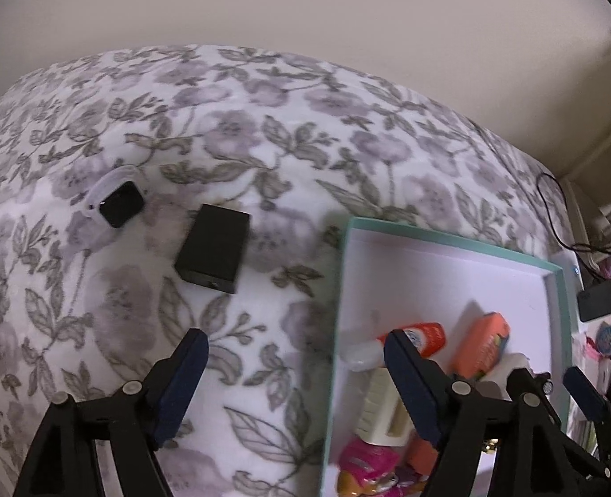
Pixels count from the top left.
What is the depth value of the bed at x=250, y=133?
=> approximately 24.5 centimetres
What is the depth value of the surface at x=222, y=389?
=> approximately 15.7 centimetres
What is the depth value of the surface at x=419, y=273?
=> approximately 21.1 centimetres
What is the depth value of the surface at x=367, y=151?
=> approximately 25.9 centimetres
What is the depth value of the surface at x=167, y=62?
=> approximately 28.8 centimetres
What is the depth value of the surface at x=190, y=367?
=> approximately 8.7 centimetres
